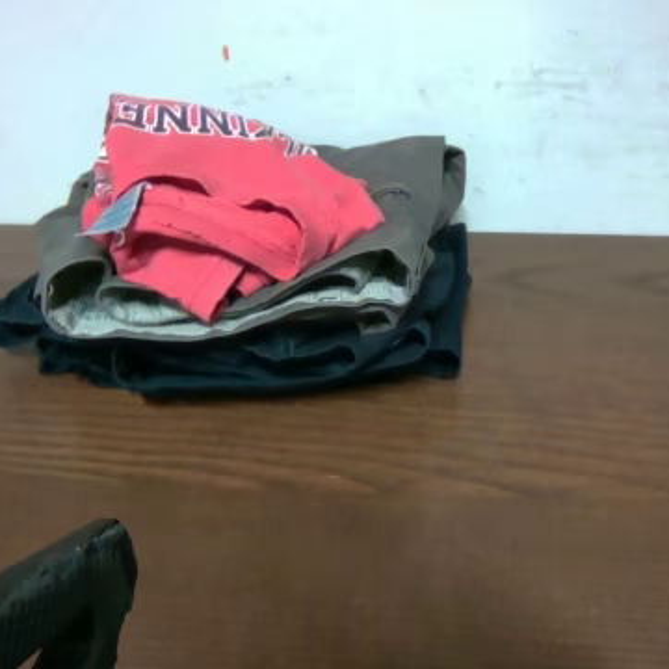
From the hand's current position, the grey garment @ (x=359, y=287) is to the left.
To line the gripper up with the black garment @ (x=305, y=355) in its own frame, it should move 6.6 cm left and 9.4 cm down.
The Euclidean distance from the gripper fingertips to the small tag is 28.5 cm.
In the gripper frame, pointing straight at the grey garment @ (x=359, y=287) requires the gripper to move down.
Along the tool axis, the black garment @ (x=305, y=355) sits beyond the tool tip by 24.0 cm.
